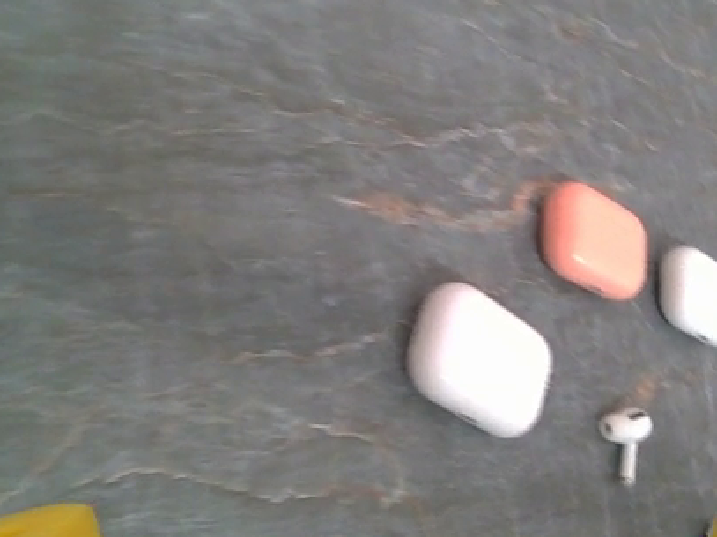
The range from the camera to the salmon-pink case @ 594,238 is 11.6 inches.
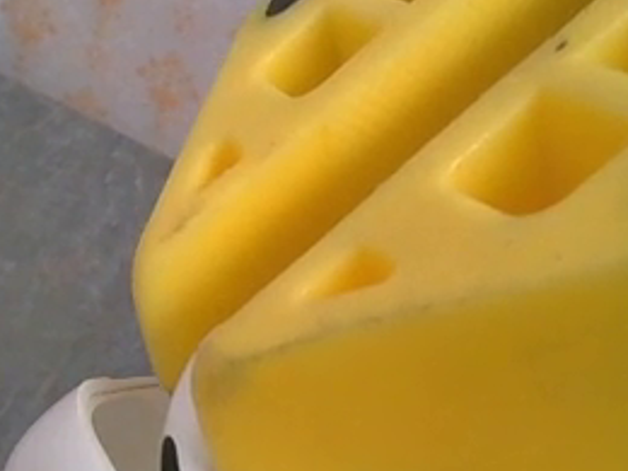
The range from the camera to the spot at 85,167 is 28.3 inches.
